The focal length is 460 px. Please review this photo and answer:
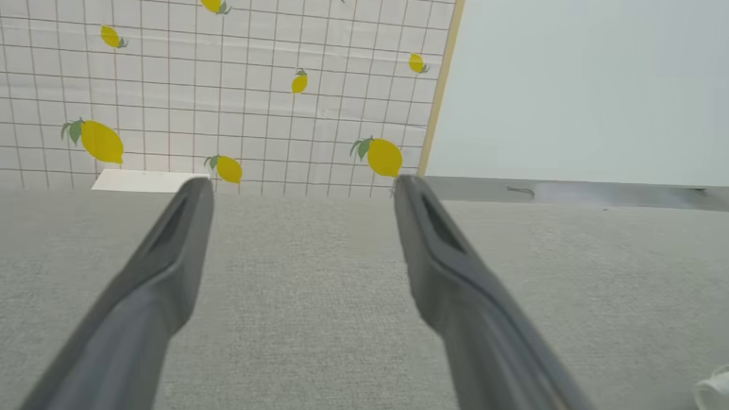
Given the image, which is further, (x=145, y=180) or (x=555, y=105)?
(x=555, y=105)

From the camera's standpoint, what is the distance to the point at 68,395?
58 mm

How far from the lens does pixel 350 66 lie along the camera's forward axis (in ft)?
2.960

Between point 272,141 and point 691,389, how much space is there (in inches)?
30.23

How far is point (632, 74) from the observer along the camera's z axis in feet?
4.176

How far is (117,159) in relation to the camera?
2.847 ft

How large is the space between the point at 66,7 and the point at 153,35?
157mm

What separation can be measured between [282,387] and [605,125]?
1310mm

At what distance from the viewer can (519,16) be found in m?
1.111

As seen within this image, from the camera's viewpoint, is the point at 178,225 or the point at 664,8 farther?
the point at 664,8

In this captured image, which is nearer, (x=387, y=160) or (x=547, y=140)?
(x=387, y=160)

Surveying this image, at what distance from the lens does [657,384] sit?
0.322 m

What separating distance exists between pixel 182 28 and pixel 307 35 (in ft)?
0.769

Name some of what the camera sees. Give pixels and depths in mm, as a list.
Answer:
- lemon-printed panel [110,41]: 755 mm

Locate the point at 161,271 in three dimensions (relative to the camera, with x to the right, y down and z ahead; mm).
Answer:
(-37, 12, 81)

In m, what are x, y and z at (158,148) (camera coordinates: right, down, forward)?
(-0.418, -0.114, 0.879)

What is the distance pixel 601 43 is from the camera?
1.204 m

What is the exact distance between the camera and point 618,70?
1.256 m
